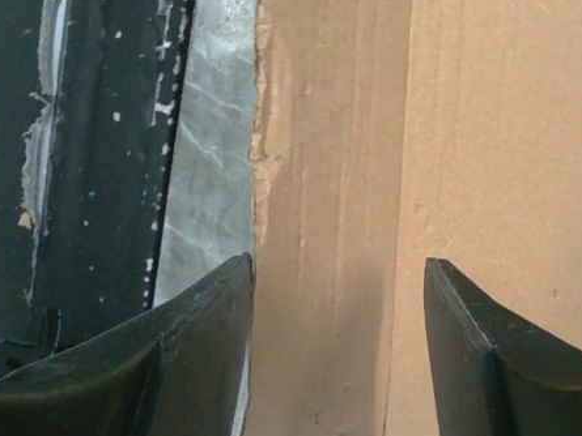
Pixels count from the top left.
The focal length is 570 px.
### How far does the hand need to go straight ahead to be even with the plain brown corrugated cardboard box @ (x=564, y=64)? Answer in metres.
~0.120 metres

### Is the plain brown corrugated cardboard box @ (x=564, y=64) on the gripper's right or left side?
right

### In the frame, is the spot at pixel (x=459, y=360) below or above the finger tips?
below

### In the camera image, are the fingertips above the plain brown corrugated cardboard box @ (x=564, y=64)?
no

